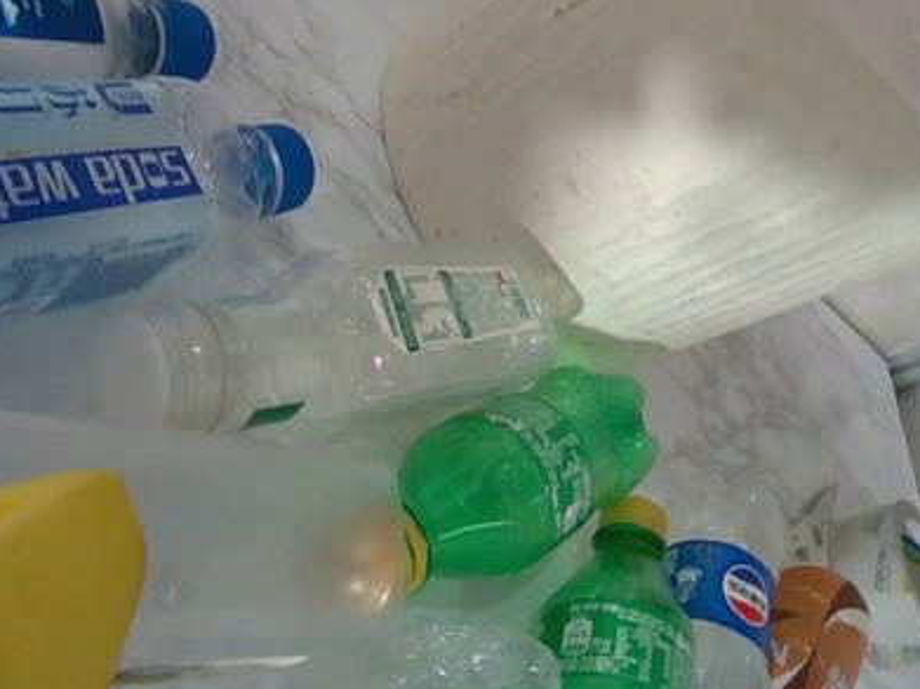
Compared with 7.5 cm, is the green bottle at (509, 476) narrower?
yep

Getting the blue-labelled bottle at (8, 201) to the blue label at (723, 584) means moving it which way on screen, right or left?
right

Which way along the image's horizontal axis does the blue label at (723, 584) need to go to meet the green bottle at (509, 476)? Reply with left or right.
left

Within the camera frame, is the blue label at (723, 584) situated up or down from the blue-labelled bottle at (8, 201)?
down

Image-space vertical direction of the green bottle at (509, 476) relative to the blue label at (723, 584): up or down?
up

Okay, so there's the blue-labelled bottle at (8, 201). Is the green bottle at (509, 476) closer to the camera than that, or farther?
farther

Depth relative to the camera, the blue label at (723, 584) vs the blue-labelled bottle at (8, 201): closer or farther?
farther

